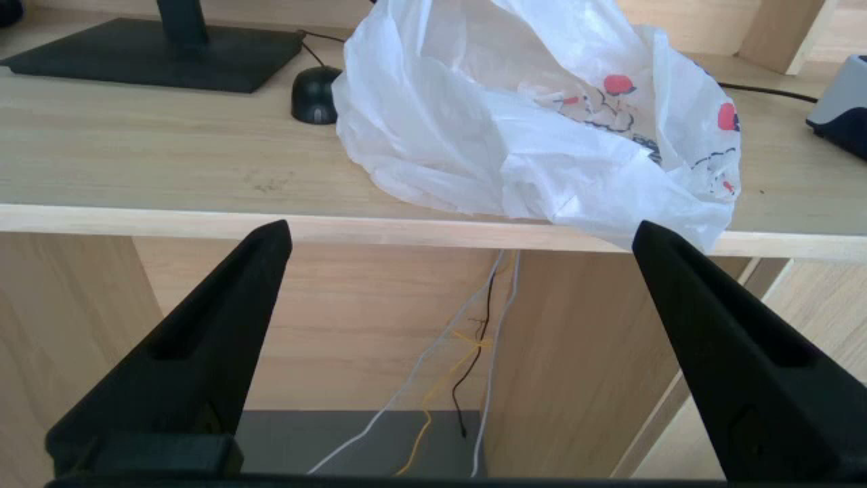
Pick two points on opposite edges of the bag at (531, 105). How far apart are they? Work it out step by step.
Physical span ≈ 28.1 cm
Edge pixels: (346, 68), (739, 148)
Span in the image = √((739 - 346)² + (148 - 68)²) = 401 px
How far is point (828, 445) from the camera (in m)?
0.064
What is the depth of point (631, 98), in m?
0.406
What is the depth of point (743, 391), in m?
0.083
